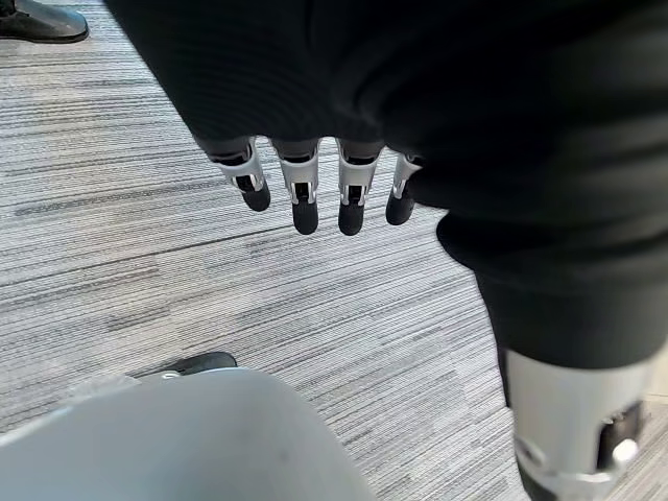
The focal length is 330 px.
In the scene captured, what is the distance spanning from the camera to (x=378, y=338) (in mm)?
634

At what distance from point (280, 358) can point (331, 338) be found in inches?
3.87

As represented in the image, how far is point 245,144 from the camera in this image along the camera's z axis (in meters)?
0.11

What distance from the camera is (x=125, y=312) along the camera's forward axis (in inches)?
18.57

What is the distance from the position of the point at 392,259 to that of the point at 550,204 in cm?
63.2

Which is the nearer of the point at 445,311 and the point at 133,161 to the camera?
the point at 133,161

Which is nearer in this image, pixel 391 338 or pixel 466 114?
pixel 466 114

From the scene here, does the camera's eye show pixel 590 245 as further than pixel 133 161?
No

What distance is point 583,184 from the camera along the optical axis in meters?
0.04

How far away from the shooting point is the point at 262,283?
554mm

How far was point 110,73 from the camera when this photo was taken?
0.50 metres

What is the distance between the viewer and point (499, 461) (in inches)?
28.67

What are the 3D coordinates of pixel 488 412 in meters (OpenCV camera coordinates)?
(0.332, 0.317, 0.735)

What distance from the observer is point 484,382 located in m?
0.74

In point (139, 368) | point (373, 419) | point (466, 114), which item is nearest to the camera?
point (466, 114)

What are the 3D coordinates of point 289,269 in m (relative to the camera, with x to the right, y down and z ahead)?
(-0.090, -0.002, 0.577)

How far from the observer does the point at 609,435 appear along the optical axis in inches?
2.42

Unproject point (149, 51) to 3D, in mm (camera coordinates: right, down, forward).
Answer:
(-36, -42, 62)

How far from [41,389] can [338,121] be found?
1.814 feet

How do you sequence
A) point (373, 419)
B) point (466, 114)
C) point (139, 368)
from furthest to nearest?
point (373, 419) > point (139, 368) > point (466, 114)

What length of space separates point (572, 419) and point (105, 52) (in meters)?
0.70

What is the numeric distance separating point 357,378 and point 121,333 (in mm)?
384

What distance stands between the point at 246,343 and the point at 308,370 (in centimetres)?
11.6
